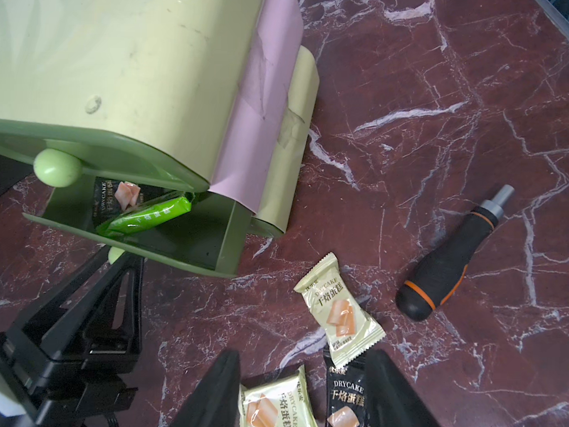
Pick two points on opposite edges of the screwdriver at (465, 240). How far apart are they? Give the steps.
Real size ≈ 15.5 cm
Edges: (405, 315), (510, 186)
Size in the image = √((510 - 405)² + (315 - 186)²) = 166 px
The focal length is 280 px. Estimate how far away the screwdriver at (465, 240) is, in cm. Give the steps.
Depth = focal length × real size / size in the image = 280 × 15.5 / 166 = 26.1 cm
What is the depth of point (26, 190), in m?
0.476
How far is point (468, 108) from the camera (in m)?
0.321
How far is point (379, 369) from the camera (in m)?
0.082
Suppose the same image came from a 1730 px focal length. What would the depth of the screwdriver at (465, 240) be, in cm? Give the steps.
Depth = focal length × real size / size in the image = 1730 × 15.5 / 166 = 161.5 cm
